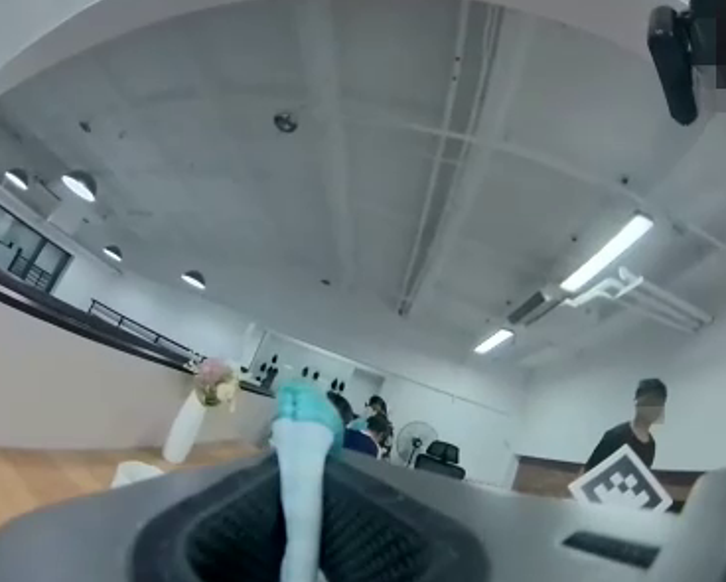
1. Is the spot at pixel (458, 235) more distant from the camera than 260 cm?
yes
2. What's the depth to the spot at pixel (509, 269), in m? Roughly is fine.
about 3.83 m
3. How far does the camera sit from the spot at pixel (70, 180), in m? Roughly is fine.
about 2.44 m
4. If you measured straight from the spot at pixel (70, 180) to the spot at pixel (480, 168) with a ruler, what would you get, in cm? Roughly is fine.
about 459 cm
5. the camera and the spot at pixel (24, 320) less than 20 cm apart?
no
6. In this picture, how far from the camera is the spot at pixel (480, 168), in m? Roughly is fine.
about 2.61 m
